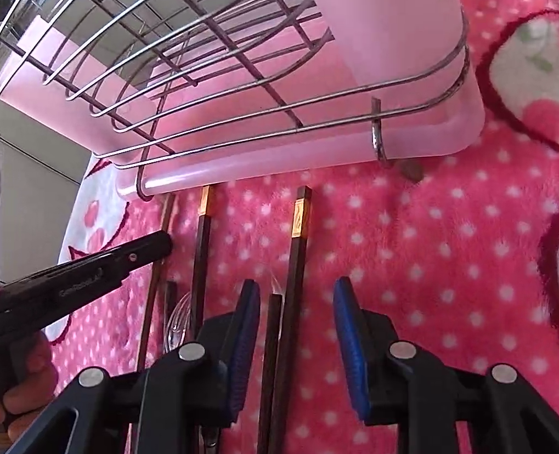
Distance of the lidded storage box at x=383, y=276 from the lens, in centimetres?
I can't answer that: there isn't a lidded storage box in the photo.
